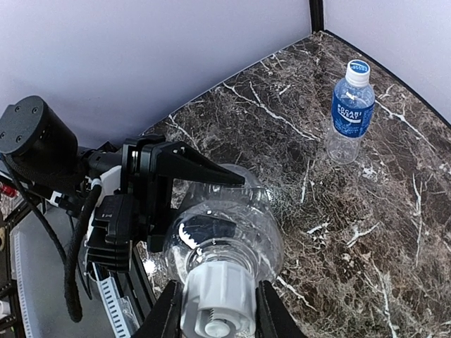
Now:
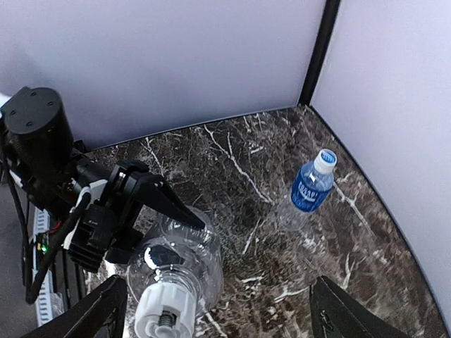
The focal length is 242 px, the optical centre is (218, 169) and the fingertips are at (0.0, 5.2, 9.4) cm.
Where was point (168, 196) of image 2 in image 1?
[192, 160]
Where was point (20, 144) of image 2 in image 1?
[16, 163]
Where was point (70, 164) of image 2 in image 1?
[82, 163]
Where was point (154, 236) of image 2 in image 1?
[186, 209]
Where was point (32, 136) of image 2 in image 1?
[25, 150]
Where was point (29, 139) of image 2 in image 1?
[24, 153]
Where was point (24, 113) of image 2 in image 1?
[12, 130]
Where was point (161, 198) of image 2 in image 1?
[183, 164]
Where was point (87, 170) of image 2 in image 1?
[100, 162]
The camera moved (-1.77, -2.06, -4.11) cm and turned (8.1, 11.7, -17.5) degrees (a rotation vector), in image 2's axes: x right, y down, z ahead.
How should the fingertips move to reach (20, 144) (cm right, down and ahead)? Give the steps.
Same point in image 1: (16, 163)
Lens distortion: too large to triangulate
Depth by eye ≈ 15.4 cm
Right of the camera ≈ -16.6 cm
Down from the camera ≈ -2.1 cm
From the fingertips = (right, down, depth) - fingertips = (-16.6, -2.1, 15.4) - (0.0, 5.2, 9.4) = (-16.6, -7.3, 6.0) cm
If I closed now, would that point be between the fingertips? no
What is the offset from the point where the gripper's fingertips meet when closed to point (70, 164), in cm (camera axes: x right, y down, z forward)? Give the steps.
Same point in image 1: (82, 163)
Lens distortion: noticeable, but triangulation still works here
With the camera's turn undone = (82, 163) rotated by (-8.1, -11.7, 17.5) degrees = (14, 144)
Disparity in x = 14 - 70 = -56 px
Pixels from centre = 14 - 218 = -204 px
Depth = (focal length * move right - pixels from centre * move ahead) / disparity = (242 * (-1.77) - (-204) * (-4.11)) / (-56) = (-428.34 - 838.44) / (-56) = -1266.78 / (-56) = 22.6 cm
Right of the camera ≈ -15.8 cm
Down from the camera ≈ -0.5 cm
From the fingertips = (right, down, depth) - fingertips = (-15.8, -0.5, 22.6) - (0.0, 5.2, 9.4) = (-15.8, -5.7, 13.2) cm
If I closed now, would that point be between the fingertips? no
